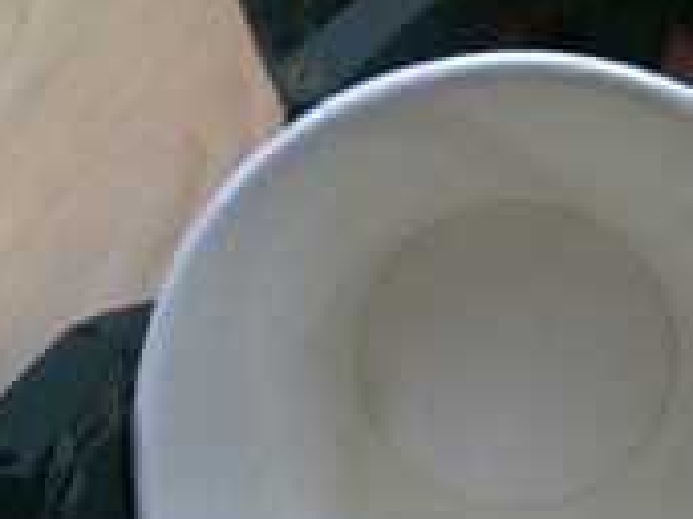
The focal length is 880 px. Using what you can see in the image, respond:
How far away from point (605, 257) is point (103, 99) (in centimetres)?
30.7

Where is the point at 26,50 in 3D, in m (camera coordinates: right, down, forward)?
(-0.136, -0.088, 0.391)

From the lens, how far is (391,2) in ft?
0.477

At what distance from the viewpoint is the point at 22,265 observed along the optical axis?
308 mm

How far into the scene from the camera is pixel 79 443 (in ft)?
0.245

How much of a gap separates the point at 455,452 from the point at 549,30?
0.083 meters

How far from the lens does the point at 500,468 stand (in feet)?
0.388

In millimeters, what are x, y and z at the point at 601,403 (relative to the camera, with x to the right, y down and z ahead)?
(34, 19, 113)

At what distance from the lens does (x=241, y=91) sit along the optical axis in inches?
15.78

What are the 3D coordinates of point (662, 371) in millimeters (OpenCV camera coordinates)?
(40, 14, 110)

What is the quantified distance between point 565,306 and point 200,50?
0.335 meters

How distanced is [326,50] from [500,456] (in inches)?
2.74

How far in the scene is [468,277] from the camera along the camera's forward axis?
0.114 metres

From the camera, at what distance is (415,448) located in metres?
0.120

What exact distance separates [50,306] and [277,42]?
0.176m

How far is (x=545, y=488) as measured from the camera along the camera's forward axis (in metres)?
0.117

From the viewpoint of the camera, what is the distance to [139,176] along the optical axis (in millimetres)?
350
